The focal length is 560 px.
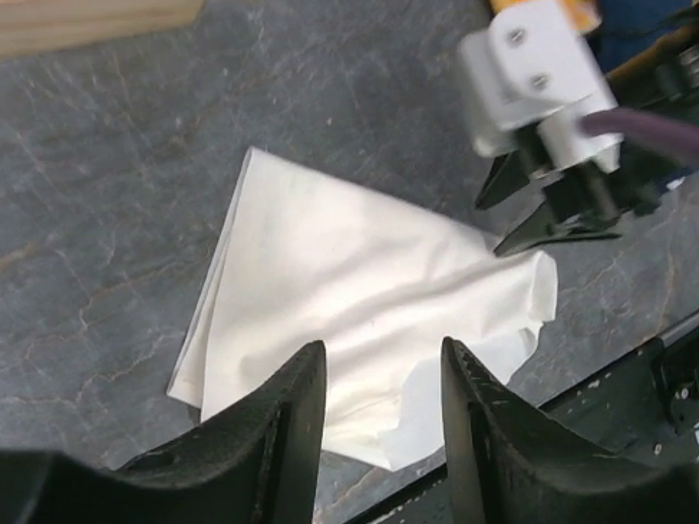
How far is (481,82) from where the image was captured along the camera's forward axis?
19.9 centimetres

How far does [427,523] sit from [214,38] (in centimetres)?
29.9

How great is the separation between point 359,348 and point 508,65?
18.0cm

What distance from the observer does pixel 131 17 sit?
0.27m

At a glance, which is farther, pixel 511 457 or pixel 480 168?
pixel 480 168

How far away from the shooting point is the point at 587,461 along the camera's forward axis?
0.07 metres

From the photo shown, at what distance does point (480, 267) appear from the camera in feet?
1.22

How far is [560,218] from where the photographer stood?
0.809 ft

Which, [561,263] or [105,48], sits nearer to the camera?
[105,48]

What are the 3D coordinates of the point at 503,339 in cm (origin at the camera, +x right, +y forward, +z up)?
(10.5, 37.5, -5.3)

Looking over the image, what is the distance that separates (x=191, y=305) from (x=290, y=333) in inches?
2.12

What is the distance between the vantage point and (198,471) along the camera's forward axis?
2.72 inches

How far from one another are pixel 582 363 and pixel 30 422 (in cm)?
35.2

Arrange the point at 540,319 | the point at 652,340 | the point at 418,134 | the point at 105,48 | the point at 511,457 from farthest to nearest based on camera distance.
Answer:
the point at 652,340 > the point at 540,319 > the point at 418,134 > the point at 105,48 > the point at 511,457

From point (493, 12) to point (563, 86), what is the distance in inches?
9.78

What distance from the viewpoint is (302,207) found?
0.32 meters

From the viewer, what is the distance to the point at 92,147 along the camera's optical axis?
0.885ft

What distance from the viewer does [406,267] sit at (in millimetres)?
344

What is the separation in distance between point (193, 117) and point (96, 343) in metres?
0.12

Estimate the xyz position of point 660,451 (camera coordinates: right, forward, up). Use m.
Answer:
(0.254, 0.433, -0.154)

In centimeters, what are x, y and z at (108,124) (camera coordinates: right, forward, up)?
(-11.3, 27.5, 6.5)

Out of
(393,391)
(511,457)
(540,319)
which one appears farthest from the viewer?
(540,319)

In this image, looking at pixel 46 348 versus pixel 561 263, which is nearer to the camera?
pixel 46 348
